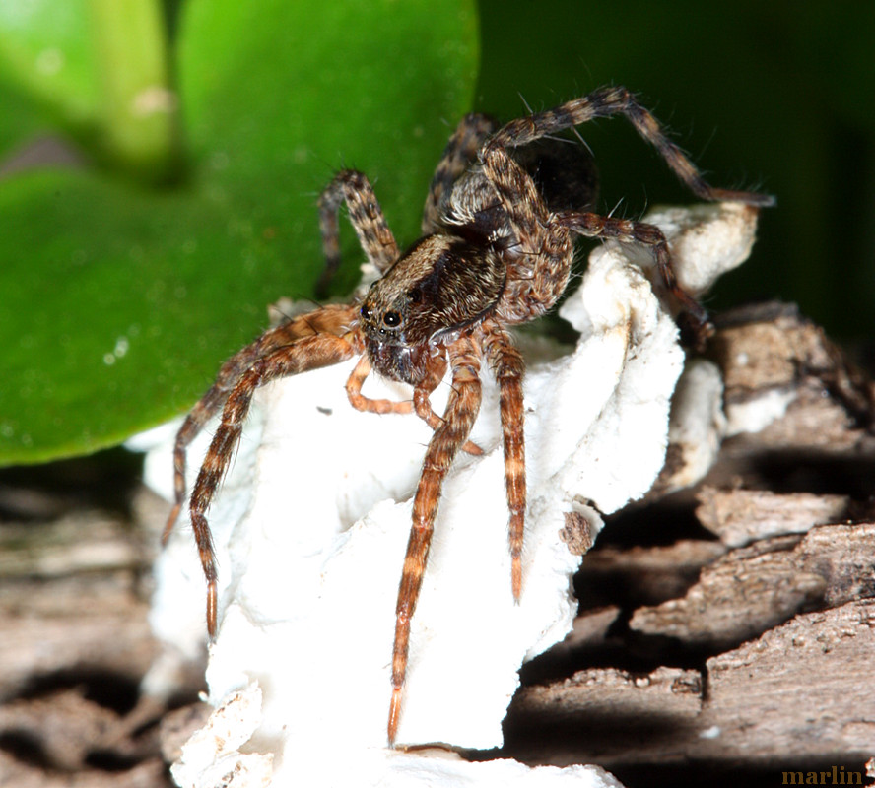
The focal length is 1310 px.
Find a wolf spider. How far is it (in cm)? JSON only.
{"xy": [445, 313], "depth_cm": 4.3}
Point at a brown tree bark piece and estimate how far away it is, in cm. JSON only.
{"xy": [765, 512], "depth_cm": 3.7}
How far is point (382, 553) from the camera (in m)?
0.04
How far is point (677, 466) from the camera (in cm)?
3.8
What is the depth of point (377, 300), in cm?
4.2
